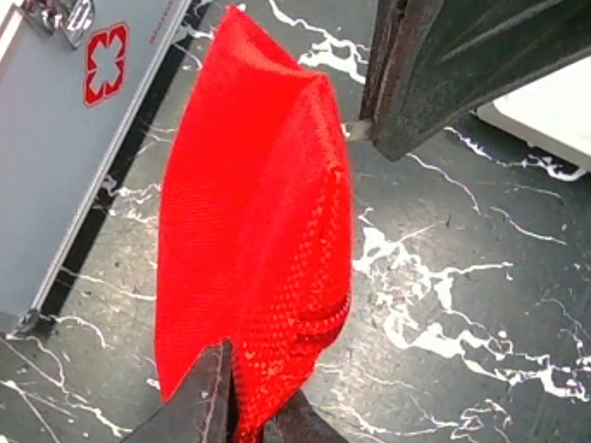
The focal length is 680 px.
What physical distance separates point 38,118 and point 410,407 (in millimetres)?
262

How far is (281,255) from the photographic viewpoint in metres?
0.11

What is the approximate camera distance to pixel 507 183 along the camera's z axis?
0.43 meters

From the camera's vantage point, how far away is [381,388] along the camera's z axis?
15.54 inches

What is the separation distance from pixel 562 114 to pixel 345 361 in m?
0.21

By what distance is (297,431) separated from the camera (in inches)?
3.80

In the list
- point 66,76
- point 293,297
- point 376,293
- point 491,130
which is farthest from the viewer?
point 491,130

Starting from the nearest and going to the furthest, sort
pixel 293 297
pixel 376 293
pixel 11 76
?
1. pixel 293 297
2. pixel 11 76
3. pixel 376 293

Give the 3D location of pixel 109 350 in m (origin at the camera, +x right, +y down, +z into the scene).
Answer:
(-0.104, 0.072, 0.367)

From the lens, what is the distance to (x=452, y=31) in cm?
19.4

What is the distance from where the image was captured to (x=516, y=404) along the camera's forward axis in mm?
410

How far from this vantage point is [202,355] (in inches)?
5.16

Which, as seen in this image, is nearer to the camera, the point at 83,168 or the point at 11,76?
the point at 11,76

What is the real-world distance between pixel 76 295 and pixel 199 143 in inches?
8.82

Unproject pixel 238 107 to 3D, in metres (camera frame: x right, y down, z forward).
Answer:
(-0.013, -0.026, 0.159)

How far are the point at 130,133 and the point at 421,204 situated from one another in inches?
7.01

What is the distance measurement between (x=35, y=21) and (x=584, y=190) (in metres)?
0.34

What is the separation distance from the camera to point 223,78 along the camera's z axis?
16.8cm

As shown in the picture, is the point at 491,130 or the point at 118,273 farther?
the point at 491,130

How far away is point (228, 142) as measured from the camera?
0.16 metres

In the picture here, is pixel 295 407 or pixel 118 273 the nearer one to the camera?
pixel 295 407

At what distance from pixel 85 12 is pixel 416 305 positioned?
249mm

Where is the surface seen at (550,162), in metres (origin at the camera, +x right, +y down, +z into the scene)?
(0.160, -0.036, 0.440)
